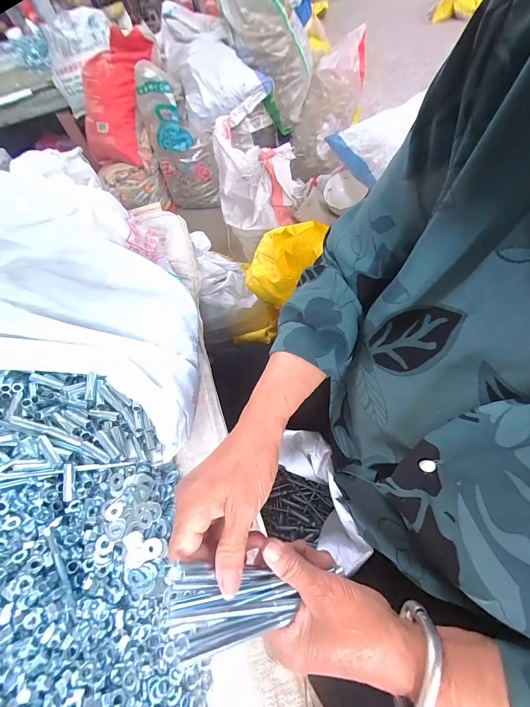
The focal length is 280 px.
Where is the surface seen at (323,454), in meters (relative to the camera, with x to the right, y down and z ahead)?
(0.099, 0.170, 0.478)

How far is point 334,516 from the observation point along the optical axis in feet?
1.647

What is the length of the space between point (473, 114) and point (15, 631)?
517mm

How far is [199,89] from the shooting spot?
3.509 ft

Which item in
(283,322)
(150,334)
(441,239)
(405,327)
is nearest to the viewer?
(441,239)

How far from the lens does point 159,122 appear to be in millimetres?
1189

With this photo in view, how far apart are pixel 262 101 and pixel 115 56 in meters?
0.604

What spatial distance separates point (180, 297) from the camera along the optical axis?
17.66 inches

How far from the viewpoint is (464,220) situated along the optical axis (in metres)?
0.180

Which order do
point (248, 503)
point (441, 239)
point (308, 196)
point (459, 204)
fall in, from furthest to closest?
1. point (308, 196)
2. point (248, 503)
3. point (441, 239)
4. point (459, 204)

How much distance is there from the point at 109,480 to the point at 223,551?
217 mm

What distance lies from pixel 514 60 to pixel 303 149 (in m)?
1.476

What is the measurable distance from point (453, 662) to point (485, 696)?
0.063ft

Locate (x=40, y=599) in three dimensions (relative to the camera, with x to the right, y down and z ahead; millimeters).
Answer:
(-210, 230, 266)

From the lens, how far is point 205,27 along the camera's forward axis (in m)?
1.131

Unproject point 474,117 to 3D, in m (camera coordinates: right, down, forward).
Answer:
(0.121, -0.136, 0.164)

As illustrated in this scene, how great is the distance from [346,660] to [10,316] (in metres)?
0.542

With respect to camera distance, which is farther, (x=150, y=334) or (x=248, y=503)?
(x=150, y=334)

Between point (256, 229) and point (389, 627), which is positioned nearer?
point (389, 627)

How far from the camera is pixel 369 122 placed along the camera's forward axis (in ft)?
2.329

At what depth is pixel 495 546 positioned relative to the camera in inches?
7.45

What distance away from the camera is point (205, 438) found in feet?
1.256
